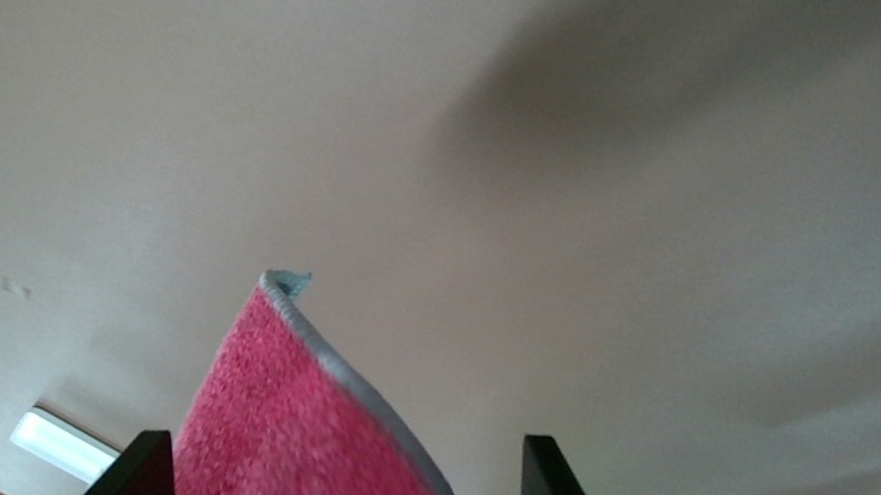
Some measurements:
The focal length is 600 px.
For the fingers to line up with the cloth @ (282, 472), the hand should shift 0.020 metres to the left.
The vertical component of the cloth @ (282, 472)'s offset from the gripper axis, in the wrist image, is 0.009 metres down.
